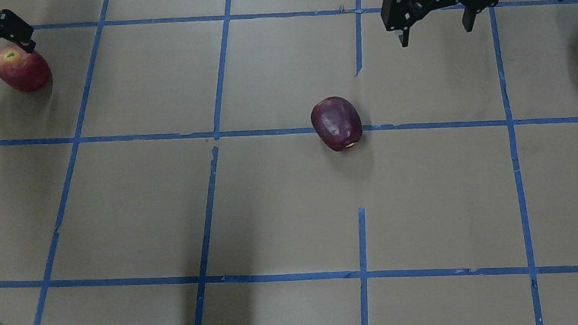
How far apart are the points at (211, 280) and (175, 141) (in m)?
0.245
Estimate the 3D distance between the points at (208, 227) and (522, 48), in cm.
61.2
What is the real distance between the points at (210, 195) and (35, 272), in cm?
28.4
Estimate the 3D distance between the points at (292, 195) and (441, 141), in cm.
25.5
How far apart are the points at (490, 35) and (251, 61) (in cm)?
42.6
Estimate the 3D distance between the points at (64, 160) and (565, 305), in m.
0.822
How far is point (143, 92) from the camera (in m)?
0.939
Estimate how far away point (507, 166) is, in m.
0.841
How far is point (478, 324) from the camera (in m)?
0.747
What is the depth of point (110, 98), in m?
0.938
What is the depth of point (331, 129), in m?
0.816
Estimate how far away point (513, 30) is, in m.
0.946
